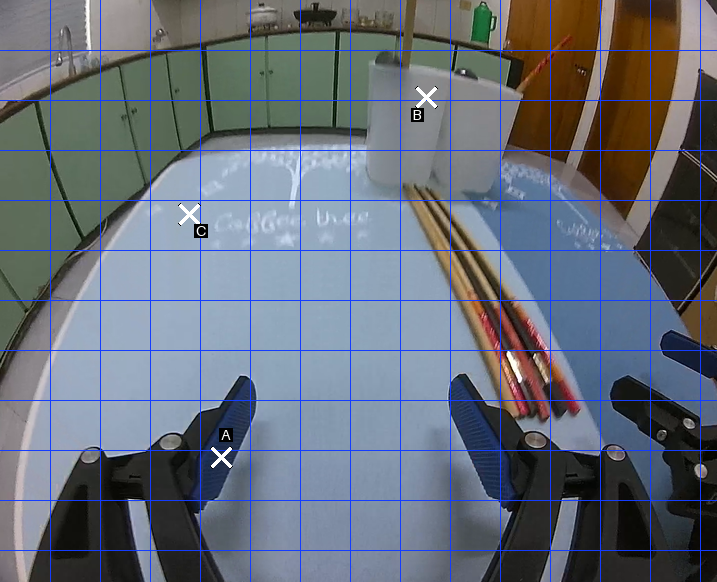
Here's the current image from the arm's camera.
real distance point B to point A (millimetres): 285
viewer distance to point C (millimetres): 243
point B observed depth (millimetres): 226
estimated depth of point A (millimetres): 75
